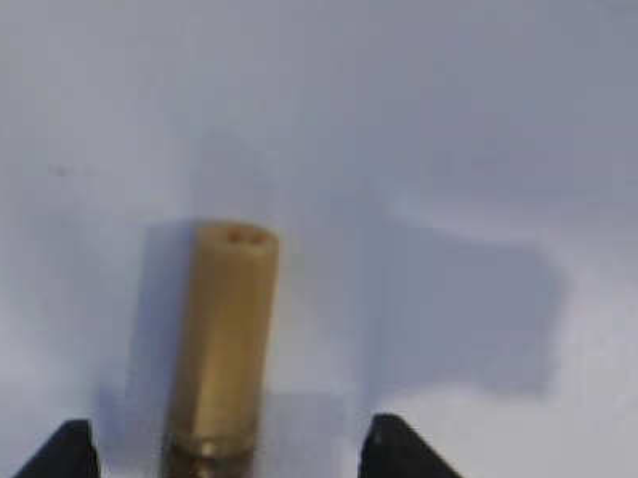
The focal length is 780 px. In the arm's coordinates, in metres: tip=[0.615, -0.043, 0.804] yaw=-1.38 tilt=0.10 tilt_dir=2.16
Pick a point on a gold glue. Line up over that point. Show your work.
Gold glue: at (215, 451)
Where the gripper would land: (223, 439)
Offset right in the picture ~ -0.001 m
Offset up in the picture ~ 0.002 m
Picture right, in the arm's axes = (cos(yaw), sin(yaw)) = (cos(-1.38), sin(-1.38)) = (0.190, -0.982)
Picture up, in the arm's axes = (-sin(yaw), cos(yaw)) = (0.982, 0.190)
Move = offset right * picture right + offset up * picture up = -0.001 * (0.190, -0.982) + 0.002 * (0.982, 0.190) = (0.002, 0.001) m
New position = tip + move = (0.615, -0.043) + (0.002, 0.001) = (0.617, -0.042) m
Distance to move = sqrt(0.002**2 + 0.001**2) = 0.002 m
Lined up before moving (within 0.02 m)? 0.002 < 0.02, so yes
